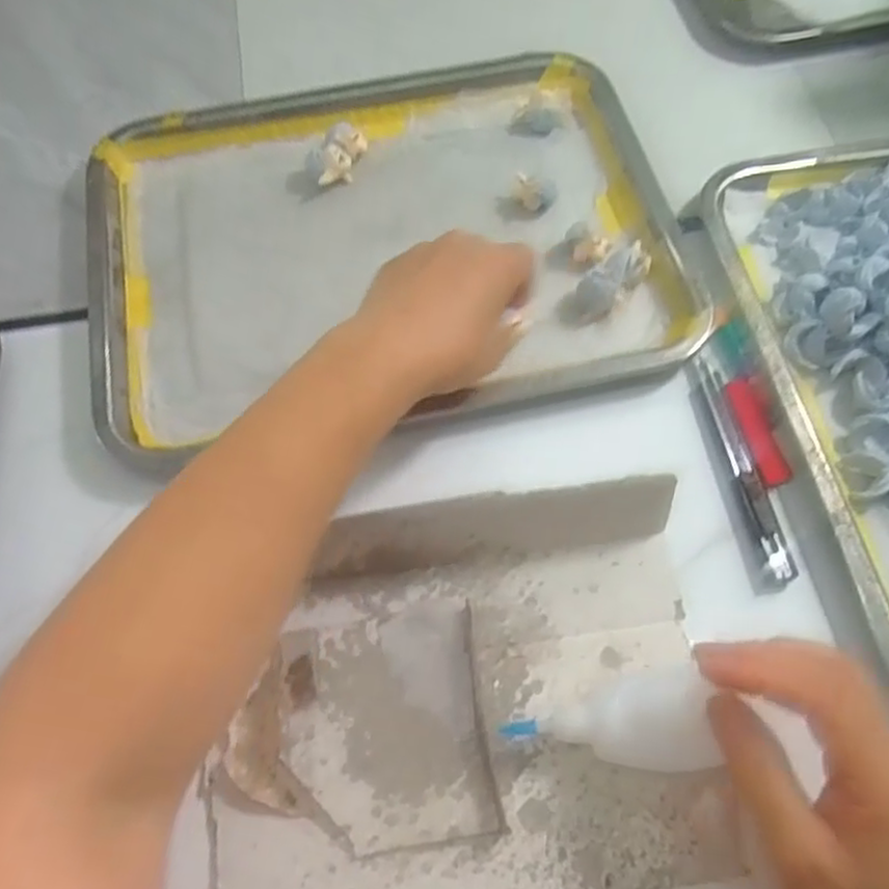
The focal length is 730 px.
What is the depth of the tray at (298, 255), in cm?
45.7
